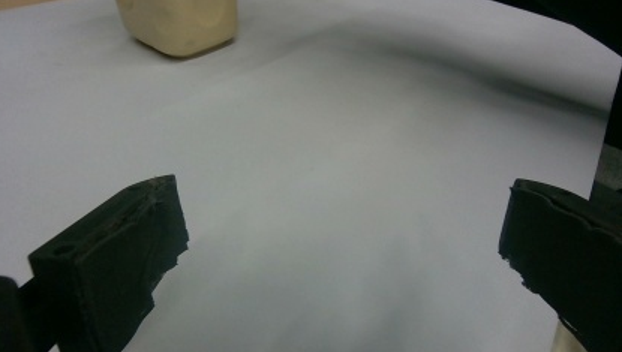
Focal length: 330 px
> Relative to the camera, is the surface at [504, 336] nearer than the cup @ [180, 23]?
[A] Yes [B] No
A
> How far off is the surface at [273, 53] from whoever took this picture?
[A] 445 mm [B] 308 mm
B
> The surface at [538, 35] or the surface at [116, 27], farther from camera?
[A] the surface at [116, 27] [B] the surface at [538, 35]
B
> Can you tell how far the surface at [143, 167] is from the camera?
[A] 119 mm [B] 191 mm
B
> What depth would a depth sensor at the camera report for the surface at [507, 276]?
[A] 914 mm [B] 518 mm [C] 167 mm [D] 294 mm
C
> How far away does the surface at [537, 199] sit from the point where this was shot?
[A] 300 mm [B] 151 mm [C] 76 mm [D] 38 mm
C
